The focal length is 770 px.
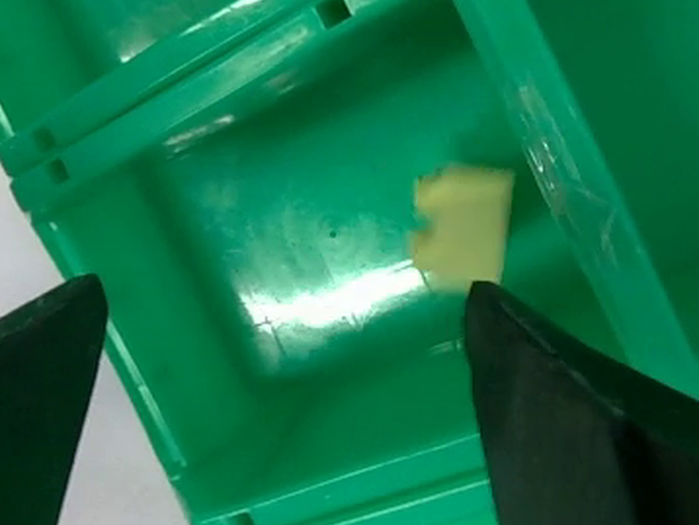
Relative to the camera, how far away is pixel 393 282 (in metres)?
0.27

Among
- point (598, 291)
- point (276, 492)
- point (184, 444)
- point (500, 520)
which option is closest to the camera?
point (500, 520)

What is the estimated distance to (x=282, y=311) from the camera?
0.921 ft

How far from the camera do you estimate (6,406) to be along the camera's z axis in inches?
4.06

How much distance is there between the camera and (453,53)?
0.774 ft

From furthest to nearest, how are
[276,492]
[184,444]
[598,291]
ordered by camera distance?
1. [184,444]
2. [276,492]
3. [598,291]

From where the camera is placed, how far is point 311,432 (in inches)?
10.34

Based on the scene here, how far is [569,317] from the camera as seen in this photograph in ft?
0.80

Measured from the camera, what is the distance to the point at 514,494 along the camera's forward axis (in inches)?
4.62

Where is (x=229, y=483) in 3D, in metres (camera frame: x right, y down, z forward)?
(-0.038, 0.069, 0.244)

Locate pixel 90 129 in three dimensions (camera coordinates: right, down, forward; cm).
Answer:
(-6.8, -3.5, 19.5)

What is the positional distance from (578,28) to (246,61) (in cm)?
10.6

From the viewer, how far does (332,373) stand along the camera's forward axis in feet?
0.93

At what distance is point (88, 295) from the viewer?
139mm

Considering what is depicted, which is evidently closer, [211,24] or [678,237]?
[211,24]

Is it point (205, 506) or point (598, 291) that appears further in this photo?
point (205, 506)

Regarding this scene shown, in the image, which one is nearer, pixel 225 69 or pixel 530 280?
pixel 225 69

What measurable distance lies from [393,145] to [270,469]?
11.0cm

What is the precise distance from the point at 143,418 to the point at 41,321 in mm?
153

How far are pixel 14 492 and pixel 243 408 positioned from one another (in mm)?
183

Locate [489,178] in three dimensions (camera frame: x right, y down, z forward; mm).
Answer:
(38, -24, 214)

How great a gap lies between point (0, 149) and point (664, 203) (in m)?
0.19

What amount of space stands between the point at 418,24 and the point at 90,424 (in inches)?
8.56
